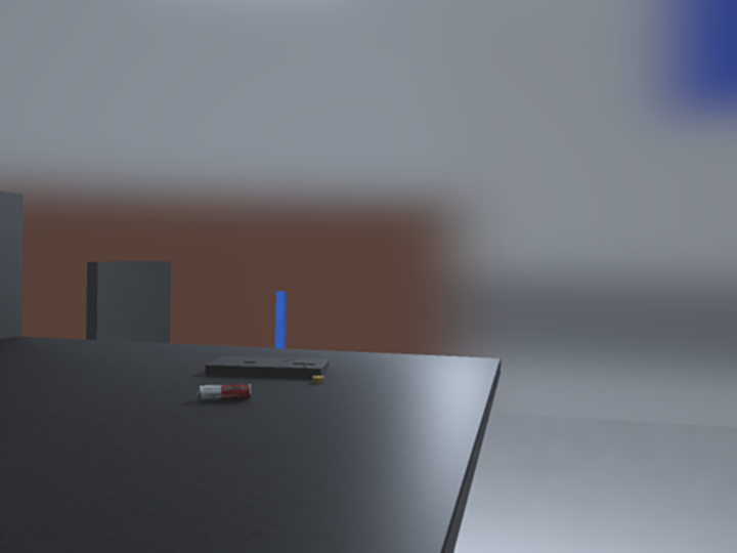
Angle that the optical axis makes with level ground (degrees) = 1
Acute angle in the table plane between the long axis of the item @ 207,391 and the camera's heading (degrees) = 72
